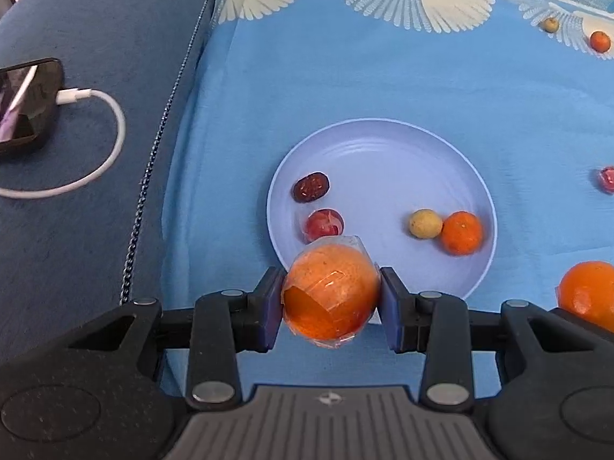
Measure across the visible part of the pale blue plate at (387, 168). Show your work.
Real size ≈ 20.2 cm
Opposite edges: (272, 180), (496, 223)
Size in the image = sqrt((496 - 272)^2 + (223 - 180)^2) = 228 px
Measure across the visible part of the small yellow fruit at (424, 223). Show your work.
Real size ≈ 2.9 cm
Opposite edges: (408, 223), (442, 223)
Size in the image = 442 - 408 = 34 px
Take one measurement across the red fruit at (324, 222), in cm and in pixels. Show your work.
Real size ≈ 3.2 cm
Opposite edges: (304, 228), (342, 218)
Size in the image = sqrt((342 - 304)^2 + (228 - 218)^2) = 39 px
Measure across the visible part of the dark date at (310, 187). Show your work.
Real size ≈ 3.5 cm
Opposite edges: (293, 197), (328, 179)
Size in the image = sqrt((328 - 293)^2 + (197 - 179)^2) = 39 px
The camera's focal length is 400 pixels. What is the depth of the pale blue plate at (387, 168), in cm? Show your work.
Distance from the camera = focal length * real size / size in the image = 400 * 20.2 / 228 = 35.4 cm
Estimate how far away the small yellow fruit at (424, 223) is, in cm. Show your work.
Distance from the camera = focal length * real size / size in the image = 400 * 2.9 / 34 = 34.1 cm
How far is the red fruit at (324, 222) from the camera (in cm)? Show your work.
Distance from the camera = focal length * real size / size in the image = 400 * 3.2 / 39 = 32.8 cm
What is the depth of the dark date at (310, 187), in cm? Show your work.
Distance from the camera = focal length * real size / size in the image = 400 * 3.5 / 39 = 35.9 cm
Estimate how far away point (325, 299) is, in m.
0.12
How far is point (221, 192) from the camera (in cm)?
35.3
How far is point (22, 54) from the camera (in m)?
0.22
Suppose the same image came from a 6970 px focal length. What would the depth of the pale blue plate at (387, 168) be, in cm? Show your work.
Distance from the camera = focal length * real size / size in the image = 6970 * 20.2 / 228 = 617.5 cm
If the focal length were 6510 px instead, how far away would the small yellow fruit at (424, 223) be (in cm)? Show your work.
Distance from the camera = focal length * real size / size in the image = 6510 * 2.9 / 34 = 555.3 cm
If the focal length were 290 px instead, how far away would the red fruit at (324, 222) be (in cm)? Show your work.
Distance from the camera = focal length * real size / size in the image = 290 * 3.2 / 39 = 23.8 cm
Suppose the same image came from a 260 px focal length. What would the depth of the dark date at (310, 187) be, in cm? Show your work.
Distance from the camera = focal length * real size / size in the image = 260 * 3.5 / 39 = 23.3 cm
